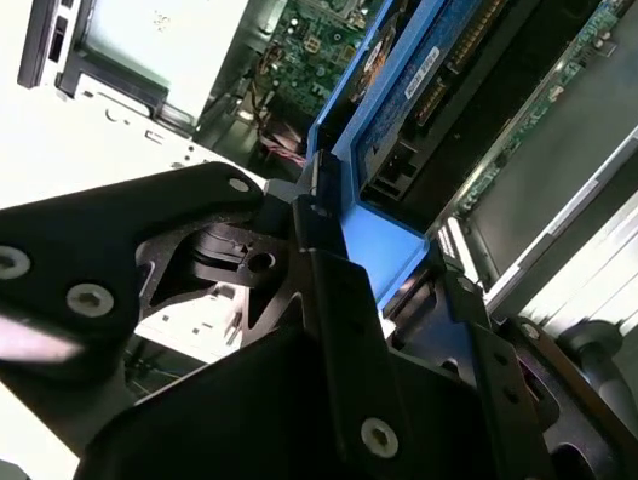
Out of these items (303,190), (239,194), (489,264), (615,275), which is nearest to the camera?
(239,194)

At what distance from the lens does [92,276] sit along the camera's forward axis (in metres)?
0.07

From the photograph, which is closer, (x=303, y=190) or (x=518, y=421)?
(x=518, y=421)

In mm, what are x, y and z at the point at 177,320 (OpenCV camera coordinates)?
(-175, 99, 597)

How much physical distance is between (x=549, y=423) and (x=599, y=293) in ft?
1.67

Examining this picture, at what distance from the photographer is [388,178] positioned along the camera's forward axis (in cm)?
13.4

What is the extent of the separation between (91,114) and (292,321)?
0.828ft

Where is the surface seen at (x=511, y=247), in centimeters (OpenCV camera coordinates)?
(15.6, 0.6, 38.2)

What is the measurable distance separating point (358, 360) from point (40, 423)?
4.5 centimetres

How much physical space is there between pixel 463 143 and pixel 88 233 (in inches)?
3.67

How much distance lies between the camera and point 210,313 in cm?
56.5

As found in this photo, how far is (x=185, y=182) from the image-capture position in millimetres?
101

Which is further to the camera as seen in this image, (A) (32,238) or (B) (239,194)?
(B) (239,194)

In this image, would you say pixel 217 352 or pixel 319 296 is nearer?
pixel 319 296

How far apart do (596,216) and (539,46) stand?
22.7 centimetres

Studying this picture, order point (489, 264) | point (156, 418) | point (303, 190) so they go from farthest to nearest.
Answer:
1. point (489, 264)
2. point (303, 190)
3. point (156, 418)

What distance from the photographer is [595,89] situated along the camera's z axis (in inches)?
14.66

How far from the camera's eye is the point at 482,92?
12.0 cm

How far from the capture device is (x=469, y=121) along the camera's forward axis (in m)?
0.12

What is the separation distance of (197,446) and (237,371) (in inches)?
0.56

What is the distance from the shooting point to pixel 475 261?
0.42 m

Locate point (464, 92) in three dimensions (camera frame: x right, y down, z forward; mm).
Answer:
(37, -38, 121)

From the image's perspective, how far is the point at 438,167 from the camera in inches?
5.14
